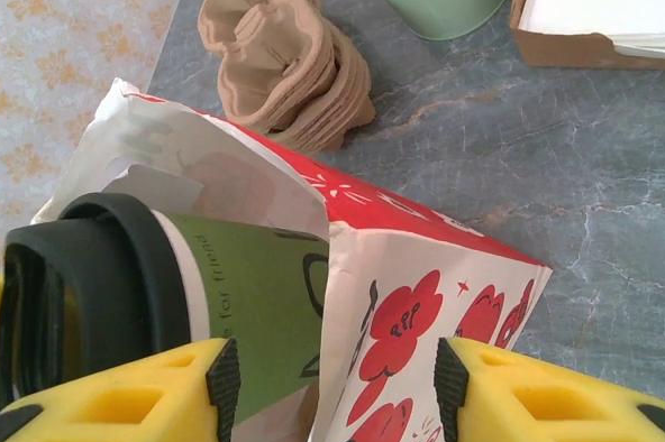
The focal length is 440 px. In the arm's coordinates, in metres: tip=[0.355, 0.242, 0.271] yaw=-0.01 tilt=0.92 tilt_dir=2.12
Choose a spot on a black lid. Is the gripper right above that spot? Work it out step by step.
Black lid: at (103, 257)
Going straight down, the gripper lands at: (552, 332)
Offset right in the picture: about -0.055 m
Offset up in the picture: about 0.023 m
Picture right, in the arm's axes = (cos(yaw), sin(yaw)) = (cos(-0.01), sin(-0.01)) = (1.000, -0.010)
Picture up, in the arm's axes = (-sin(yaw), cos(yaw)) = (0.010, 1.000)
Move = offset right * picture right + offset up * picture up = -0.055 * (1.000, -0.010) + 0.023 * (0.010, 1.000) = (-0.055, 0.024) m
Target = tip + move = (0.355, 0.242) + (-0.055, 0.024) = (0.300, 0.266) m
Length of the move = sqrt((-0.055)^2 + 0.024^2) = 0.060 m
Lined up (within 0.02 m)? 0.060 >= 0.02, so no
